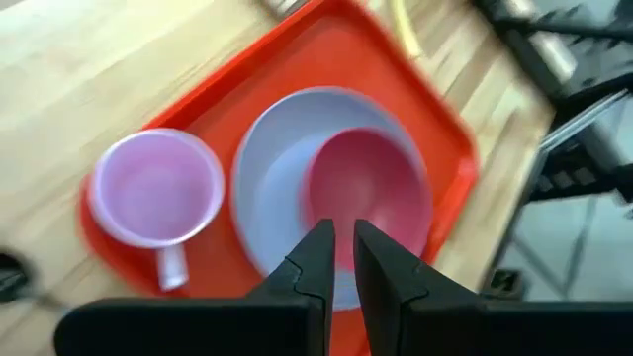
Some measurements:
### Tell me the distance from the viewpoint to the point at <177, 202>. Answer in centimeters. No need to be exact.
31 cm.

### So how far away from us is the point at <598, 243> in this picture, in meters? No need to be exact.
2.26 m.

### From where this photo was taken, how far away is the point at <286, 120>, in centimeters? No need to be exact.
37 cm.

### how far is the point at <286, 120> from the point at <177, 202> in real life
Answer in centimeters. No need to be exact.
15 cm.

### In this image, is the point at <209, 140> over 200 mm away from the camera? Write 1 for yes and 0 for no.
1

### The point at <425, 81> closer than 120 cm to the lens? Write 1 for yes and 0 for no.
1

